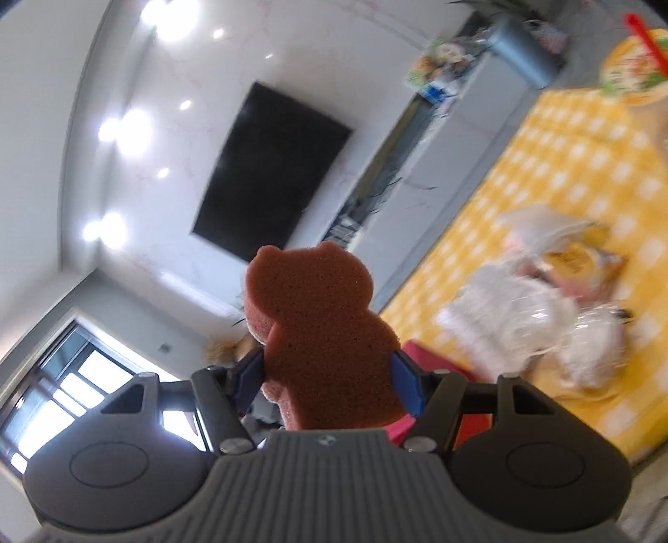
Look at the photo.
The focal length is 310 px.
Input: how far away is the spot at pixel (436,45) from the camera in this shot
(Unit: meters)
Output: approx. 1.347 meters
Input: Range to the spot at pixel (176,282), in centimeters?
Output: approx. 250.5 centimeters
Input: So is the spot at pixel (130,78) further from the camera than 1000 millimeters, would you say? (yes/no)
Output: yes
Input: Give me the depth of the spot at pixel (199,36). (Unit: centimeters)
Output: approx. 143.9 centimeters
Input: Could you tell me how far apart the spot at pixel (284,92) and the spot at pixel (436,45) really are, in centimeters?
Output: approx. 96.0 centimeters
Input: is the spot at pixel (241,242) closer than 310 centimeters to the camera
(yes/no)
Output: yes
